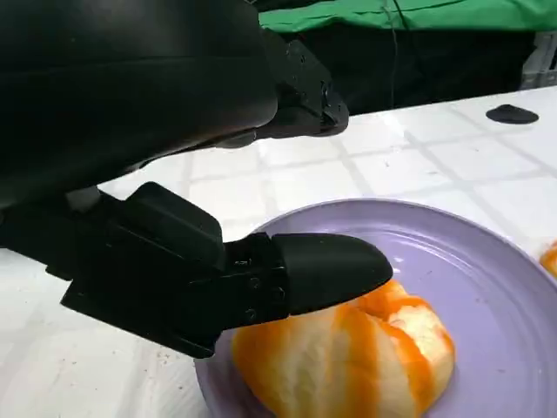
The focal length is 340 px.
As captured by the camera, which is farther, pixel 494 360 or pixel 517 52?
pixel 517 52

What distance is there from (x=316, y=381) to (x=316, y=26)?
65.0 cm

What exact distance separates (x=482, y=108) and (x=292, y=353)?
47.2 cm

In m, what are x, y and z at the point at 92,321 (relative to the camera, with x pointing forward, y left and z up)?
(0.233, 0.131, -0.077)

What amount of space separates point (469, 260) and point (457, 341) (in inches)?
2.37

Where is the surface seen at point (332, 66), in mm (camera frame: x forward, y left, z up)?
(674, -96, 284)

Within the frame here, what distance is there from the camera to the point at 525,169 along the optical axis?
1.104 feet

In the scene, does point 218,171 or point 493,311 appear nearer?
point 493,311

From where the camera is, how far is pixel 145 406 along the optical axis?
0.598 ft

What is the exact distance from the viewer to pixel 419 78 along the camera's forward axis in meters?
0.691

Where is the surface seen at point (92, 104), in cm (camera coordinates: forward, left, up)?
(5.7, 3.2, 1.8)

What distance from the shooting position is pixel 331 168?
37.5 centimetres

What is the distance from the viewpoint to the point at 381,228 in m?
0.263

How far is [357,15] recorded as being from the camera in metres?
0.638

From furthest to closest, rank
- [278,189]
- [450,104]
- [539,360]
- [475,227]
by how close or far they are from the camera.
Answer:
[450,104]
[278,189]
[475,227]
[539,360]

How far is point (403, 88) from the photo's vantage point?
0.699m

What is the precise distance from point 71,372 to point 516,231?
325mm

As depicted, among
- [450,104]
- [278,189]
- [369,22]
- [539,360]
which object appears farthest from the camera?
[369,22]

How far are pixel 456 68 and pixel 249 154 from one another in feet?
1.695

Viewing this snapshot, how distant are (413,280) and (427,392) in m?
0.090

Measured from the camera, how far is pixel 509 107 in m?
0.463

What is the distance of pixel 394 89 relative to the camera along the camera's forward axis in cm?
69.9

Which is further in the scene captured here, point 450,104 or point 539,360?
point 450,104
